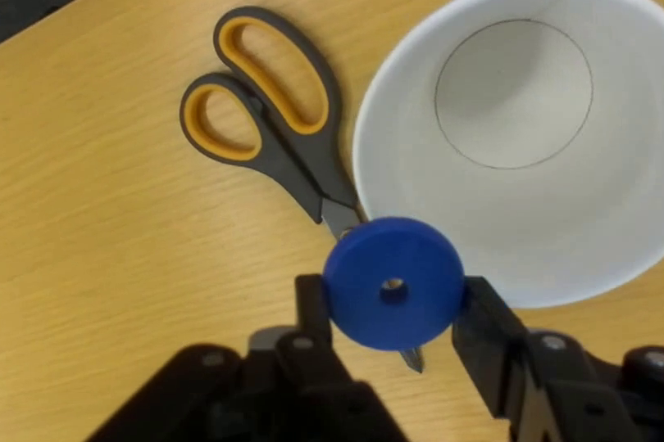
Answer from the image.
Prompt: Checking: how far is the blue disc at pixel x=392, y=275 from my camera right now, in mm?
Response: around 154 millimeters

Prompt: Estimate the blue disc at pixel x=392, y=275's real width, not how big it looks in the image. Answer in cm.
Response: around 3.5 centimeters

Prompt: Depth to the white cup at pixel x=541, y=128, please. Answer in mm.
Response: around 250 millimeters

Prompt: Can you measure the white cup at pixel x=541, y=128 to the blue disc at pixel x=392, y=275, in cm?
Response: around 13.5 centimeters

